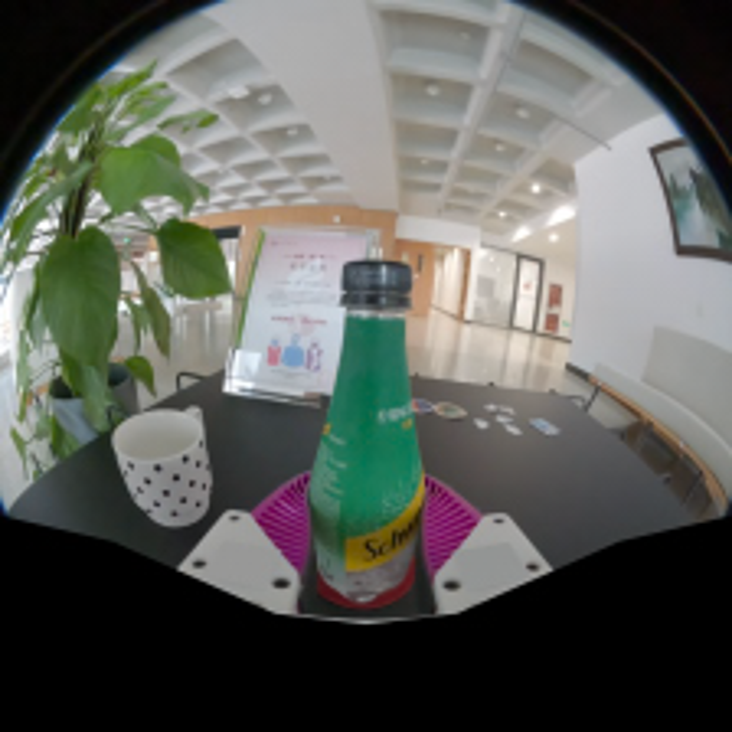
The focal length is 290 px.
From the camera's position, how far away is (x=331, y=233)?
0.494 metres

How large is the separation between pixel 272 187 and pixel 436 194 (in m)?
3.722

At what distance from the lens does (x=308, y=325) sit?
48.2cm

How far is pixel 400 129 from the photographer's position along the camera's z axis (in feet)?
10.053

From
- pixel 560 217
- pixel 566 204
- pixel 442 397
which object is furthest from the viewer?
pixel 560 217

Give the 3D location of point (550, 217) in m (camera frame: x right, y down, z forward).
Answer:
(3.752, -3.011, 4.305)

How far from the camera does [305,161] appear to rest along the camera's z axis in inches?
172.97

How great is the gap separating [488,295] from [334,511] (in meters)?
6.987

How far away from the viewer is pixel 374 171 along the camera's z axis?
4.179m

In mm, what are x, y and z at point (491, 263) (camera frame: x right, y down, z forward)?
(3022, -2461, 6124)

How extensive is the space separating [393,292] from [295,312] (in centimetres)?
41.3

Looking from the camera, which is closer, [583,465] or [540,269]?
[583,465]

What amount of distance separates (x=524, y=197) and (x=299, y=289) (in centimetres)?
596.7

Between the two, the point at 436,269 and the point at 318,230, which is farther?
the point at 436,269

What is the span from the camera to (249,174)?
175.71 inches

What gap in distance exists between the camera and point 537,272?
224.13 inches

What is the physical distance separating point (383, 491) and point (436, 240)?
716.8cm

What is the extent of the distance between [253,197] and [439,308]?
5504mm

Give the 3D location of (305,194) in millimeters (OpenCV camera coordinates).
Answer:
(-1460, -4093, 5874)

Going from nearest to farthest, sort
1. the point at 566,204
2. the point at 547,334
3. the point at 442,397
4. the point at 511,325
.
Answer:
the point at 442,397, the point at 566,204, the point at 547,334, the point at 511,325

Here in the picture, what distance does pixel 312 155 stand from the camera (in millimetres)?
3877

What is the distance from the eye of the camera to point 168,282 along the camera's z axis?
49.7 centimetres

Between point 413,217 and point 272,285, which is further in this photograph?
point 413,217
